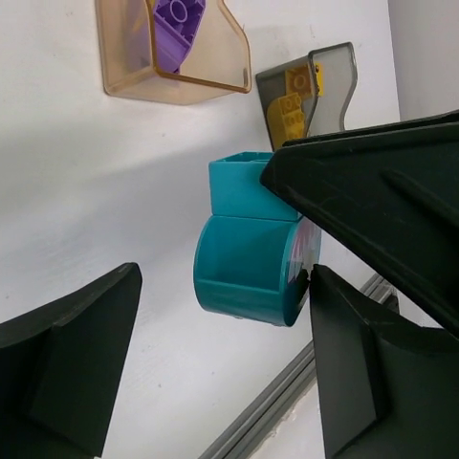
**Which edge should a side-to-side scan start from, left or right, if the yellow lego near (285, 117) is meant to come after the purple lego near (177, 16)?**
left

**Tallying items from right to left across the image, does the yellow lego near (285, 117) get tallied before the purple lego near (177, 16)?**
yes

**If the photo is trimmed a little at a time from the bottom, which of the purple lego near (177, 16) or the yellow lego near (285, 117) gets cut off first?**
the yellow lego

